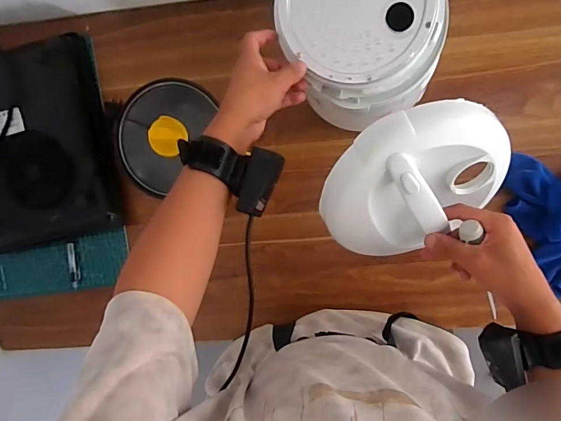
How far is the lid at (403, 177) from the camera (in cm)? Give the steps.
Edges: (326, 227), (500, 121)
Actual span ≈ 20.4 cm
Span in the image = sqrt((500 - 326)^2 + (227 - 121)^2) = 204 px
Focal length ≈ 390 px
Depth = focal length * actual span / span in the image = 390 * 20.4 / 204 = 39.0 cm
